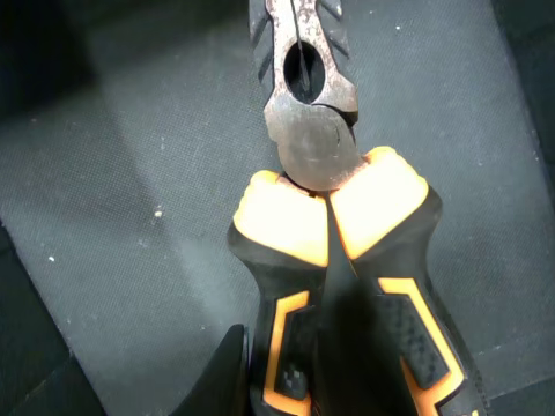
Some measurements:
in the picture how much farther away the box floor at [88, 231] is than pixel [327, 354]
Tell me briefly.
Close to 5.2cm.
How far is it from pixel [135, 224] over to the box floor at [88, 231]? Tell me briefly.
Close to 1.7cm.
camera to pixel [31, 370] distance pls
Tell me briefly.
11.7cm from the camera.
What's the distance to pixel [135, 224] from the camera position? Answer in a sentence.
That's 12.8cm.
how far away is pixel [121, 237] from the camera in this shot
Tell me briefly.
Around 12.8cm.
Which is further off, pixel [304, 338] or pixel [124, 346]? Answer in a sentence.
Pixel [124, 346] is more distant.
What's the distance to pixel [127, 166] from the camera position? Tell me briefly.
Around 12.5cm.
